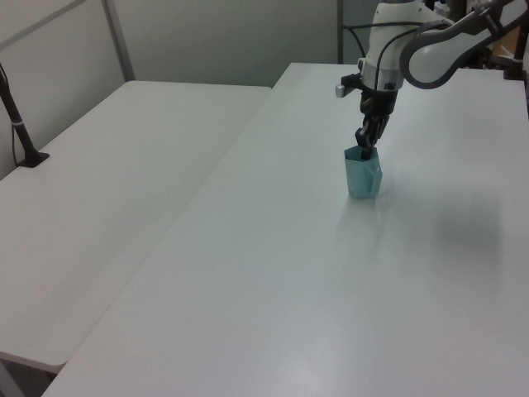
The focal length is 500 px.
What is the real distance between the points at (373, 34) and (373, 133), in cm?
22.8
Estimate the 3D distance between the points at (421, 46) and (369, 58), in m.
0.154
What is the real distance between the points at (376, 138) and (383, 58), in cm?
20.9
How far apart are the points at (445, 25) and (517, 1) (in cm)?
15.1
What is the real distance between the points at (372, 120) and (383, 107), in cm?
3.8
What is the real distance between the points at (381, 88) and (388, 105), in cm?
4.7
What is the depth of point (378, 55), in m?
1.015
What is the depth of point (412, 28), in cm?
97.9
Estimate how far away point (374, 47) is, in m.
1.013
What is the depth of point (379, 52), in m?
1.010
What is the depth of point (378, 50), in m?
1.010
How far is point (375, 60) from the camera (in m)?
1.023
